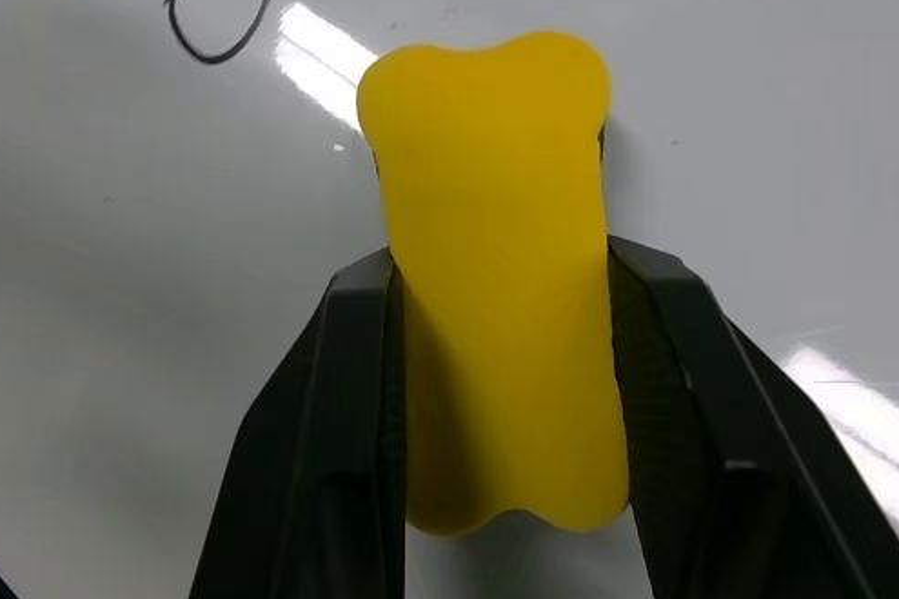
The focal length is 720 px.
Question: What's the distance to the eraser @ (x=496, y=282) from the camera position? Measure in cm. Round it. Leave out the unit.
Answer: 9

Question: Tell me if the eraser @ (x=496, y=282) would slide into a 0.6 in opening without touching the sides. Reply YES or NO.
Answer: NO

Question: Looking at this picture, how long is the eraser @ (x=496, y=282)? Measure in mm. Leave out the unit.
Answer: 60

